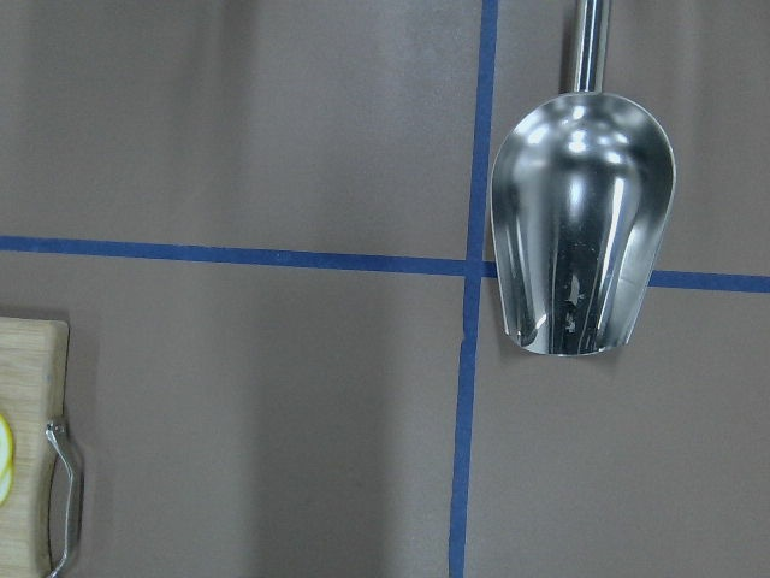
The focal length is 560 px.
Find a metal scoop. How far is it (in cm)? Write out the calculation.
Position in the image: (584, 230)
Opposite edges: (494, 165), (672, 191)
Apparent span = √((672 - 494)² + (191 - 165)²) = 180 px
Physical span ≈ 9.5 cm
Depth = focal length × physical span / apparent span = 560 × 9.5 / 180 = 29.6 cm
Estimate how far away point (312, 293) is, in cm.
35.2
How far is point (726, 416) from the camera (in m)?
0.328
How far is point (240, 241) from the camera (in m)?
0.357
